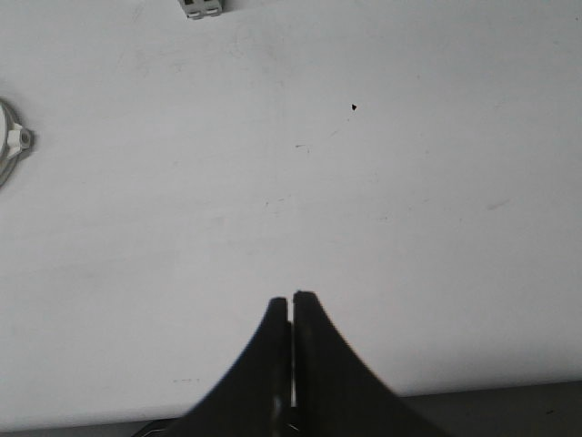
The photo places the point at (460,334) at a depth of 31.5 cm.
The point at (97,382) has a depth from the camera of 34.0 cm.
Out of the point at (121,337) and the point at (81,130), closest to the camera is the point at (121,337).
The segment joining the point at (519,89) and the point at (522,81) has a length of 0.8 cm.
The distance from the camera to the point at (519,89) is 36.4 cm.
